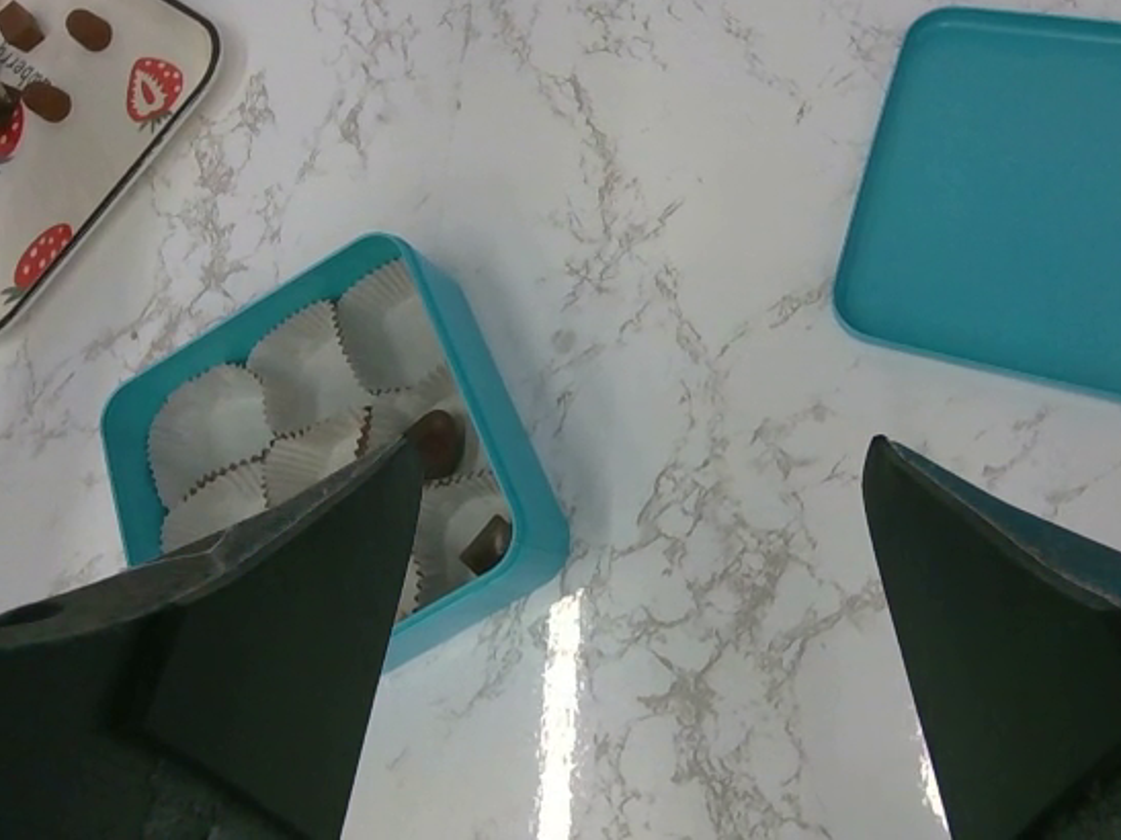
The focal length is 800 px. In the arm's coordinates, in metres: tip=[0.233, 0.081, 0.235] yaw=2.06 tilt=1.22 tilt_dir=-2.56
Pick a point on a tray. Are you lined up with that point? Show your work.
Tray: at (1083, 210)
Going straight down, the gripper lands at: (773, 564)
Offset right in the picture ≈ 0.152 m
Offset up in the picture ≈ 0.154 m
Picture right, in the arm's axes = (cos(yaw), sin(yaw)) = (cos(2.06), sin(2.06)) = (-0.470, 0.883)
Picture up, in the arm's axes = (-sin(yaw), cos(yaw)) = (-0.883, -0.470)
Move = offset right * picture right + offset up * picture up = 0.152 * (-0.470, 0.883) + 0.154 * (-0.883, -0.470) = (-0.207, 0.062) m
Goal = tip + move = (0.233, 0.081) + (-0.207, 0.062) = (0.026, 0.143) m
Distance to move = sqrt((-0.207)^2 + 0.062^2) = 0.216 m
Lined up (within 0.02 m)? 0.216 >= 0.02, so no
